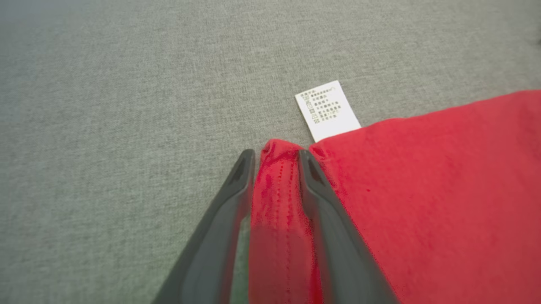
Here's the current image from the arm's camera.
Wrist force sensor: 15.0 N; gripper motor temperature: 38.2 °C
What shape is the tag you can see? The tag looks rectangular.
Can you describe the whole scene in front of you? My two dark gripper fingers are closed around the edge of a red piece of fabric with visible stitching. The fabric lies on a plain grey surface that looks like woven cloth. A small white label with printed text sticks out from the fabric's edge.
How far from the camera would you say the white care label at 327,109 is? Roughly 11.3 centimetres from the viewpoint.
In this picture, how far from the camera is the spot at pixel 455,116? It's about 11.1 centimetres away.
Given the spot at pixel 421,143 and the spot at pixel 311,63, return the one farther from the camera. It would be the spot at pixel 311,63.
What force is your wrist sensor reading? 15.0 N
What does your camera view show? It shows a gripper pinching a red cloth item with a white tag on a grey textured surface.
